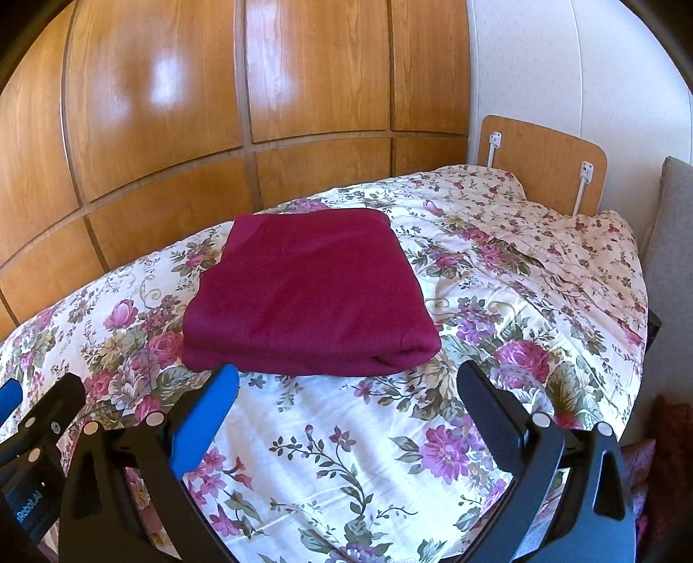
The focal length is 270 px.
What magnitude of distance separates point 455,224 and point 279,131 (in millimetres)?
393

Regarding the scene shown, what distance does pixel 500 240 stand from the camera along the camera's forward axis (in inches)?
15.71

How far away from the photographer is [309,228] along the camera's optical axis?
27.7 cm

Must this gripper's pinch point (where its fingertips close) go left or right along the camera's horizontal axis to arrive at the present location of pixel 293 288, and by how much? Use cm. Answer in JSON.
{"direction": "left", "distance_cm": 4.2}

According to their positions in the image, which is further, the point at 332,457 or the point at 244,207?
the point at 244,207

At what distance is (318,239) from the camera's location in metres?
0.259

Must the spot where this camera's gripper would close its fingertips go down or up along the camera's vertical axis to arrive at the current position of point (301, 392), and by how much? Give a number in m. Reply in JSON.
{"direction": "down", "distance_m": 0.045}

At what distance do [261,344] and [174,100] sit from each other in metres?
0.475

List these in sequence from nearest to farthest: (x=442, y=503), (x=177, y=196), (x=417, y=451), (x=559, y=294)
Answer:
1. (x=442, y=503)
2. (x=417, y=451)
3. (x=559, y=294)
4. (x=177, y=196)

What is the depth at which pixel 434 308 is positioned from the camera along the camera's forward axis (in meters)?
0.278

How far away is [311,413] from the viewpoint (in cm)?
18.0

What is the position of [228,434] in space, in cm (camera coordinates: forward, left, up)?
(16.0, 8.7, -10.7)

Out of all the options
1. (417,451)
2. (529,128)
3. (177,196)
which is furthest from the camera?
(529,128)

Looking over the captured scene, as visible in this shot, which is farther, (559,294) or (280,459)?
(559,294)

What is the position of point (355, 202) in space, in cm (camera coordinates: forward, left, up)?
(50.8, -1.6, 16.6)

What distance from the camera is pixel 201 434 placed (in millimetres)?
69

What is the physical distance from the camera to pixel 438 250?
37.8cm

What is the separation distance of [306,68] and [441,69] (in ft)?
1.544

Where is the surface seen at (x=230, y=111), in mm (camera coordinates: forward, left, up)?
(391, 222, 332)

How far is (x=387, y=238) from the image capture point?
0.876 ft

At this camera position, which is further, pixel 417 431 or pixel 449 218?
pixel 449 218

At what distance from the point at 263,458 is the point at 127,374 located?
0.170 m

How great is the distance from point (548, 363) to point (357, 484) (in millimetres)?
199

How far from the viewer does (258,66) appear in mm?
359

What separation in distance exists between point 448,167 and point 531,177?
29.1 centimetres

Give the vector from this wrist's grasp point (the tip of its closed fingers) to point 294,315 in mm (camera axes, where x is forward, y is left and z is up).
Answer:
(54, 38, 17)

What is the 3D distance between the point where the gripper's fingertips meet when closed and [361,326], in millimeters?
51
